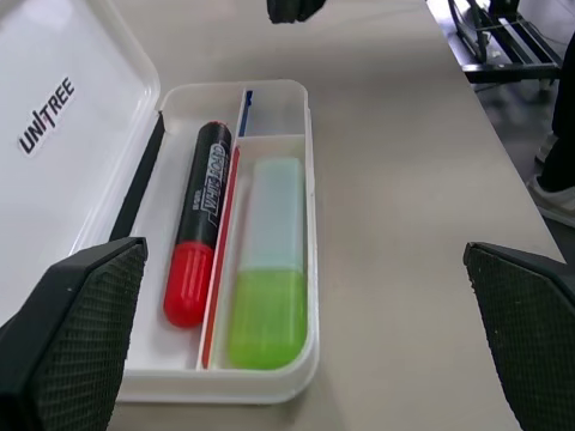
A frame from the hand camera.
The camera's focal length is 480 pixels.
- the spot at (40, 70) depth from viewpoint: 6.9 inches
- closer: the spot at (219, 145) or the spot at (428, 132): the spot at (219, 145)
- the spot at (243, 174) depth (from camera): 8.6 inches
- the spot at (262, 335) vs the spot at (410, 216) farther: the spot at (410, 216)
